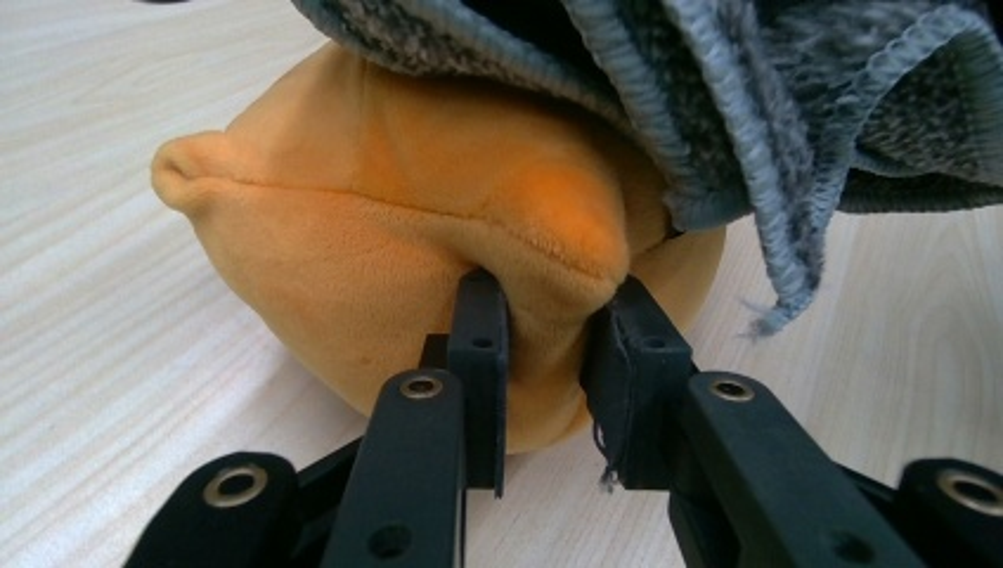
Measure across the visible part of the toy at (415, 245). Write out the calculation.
Actual size ≈ 7.8 cm
Edges: (306, 363), (547, 105)
Size in the image = √((547 - 306)² + (363 - 105)²) = 353 px
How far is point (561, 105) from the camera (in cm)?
10.6
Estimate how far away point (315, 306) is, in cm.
10.0
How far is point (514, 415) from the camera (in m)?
0.100
